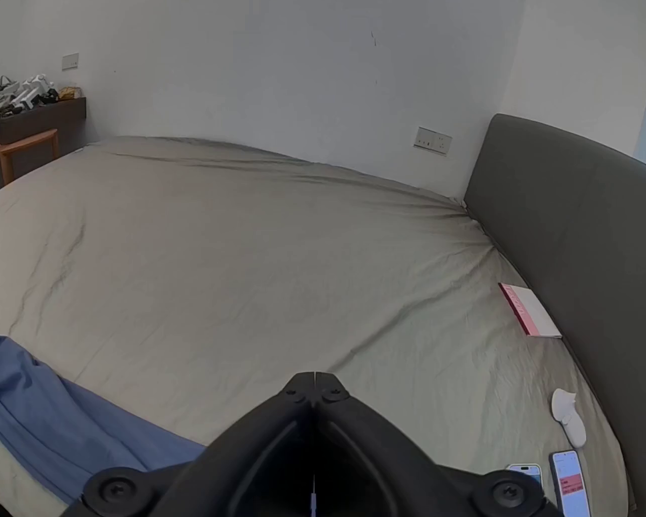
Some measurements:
(1) Camera distance of the spot at pixel <312, 358> in centimeters? Round it.
Solution: Approximately 43 cm.
(2) is the spot at pixel <294, 45> nearer to camera compared to the spot at pixel <146, 241>
Answer yes or no.
Solution: No.
(3) Along the viewing direction, how far away is the spot at pixel <274, 156> in centimeters? Round it.
Solution: Approximately 126 cm.
(4) distance from camera to the spot at pixel <258, 129> in centimeters? Round it.
Solution: Approximately 125 cm.
